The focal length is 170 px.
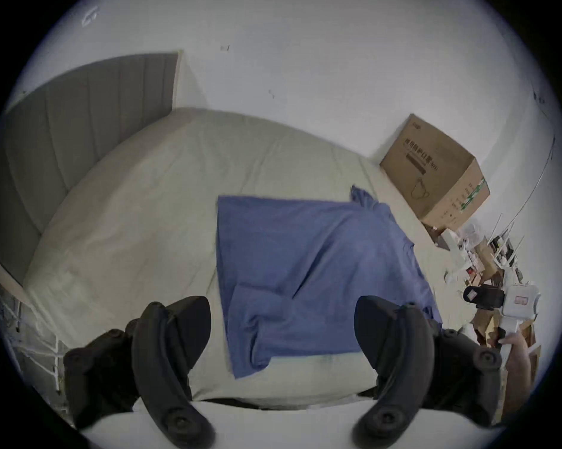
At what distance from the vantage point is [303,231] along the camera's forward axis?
1.288 feet

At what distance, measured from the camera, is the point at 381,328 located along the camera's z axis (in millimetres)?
64

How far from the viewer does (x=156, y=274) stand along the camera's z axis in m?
0.227

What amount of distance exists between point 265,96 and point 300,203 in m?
0.775

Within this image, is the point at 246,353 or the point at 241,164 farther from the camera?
the point at 241,164

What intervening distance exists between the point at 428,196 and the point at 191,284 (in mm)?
1098

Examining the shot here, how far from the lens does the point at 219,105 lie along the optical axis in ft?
2.652

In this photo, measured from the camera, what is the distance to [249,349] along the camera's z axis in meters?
0.200

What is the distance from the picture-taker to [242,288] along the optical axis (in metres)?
0.263

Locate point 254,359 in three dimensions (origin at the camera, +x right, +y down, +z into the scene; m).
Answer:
(-0.038, 0.193, 0.191)

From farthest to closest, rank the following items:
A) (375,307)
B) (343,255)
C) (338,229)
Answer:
(338,229) → (343,255) → (375,307)

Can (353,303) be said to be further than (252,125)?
No

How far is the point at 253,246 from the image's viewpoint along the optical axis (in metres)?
0.325

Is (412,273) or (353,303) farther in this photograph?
(412,273)

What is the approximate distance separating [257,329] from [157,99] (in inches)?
40.07

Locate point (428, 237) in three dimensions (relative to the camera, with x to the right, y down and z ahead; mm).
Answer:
(758, 68, 653)

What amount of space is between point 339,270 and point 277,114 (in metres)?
0.945

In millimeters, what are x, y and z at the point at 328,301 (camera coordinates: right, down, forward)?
(90, 147, 291)

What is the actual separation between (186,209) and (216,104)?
2.798ft

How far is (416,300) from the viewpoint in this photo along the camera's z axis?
1.156 feet

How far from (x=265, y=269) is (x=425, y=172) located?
3.432 ft

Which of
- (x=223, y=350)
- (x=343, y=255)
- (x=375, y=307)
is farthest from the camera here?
(x=343, y=255)

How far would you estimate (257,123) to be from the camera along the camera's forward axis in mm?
802
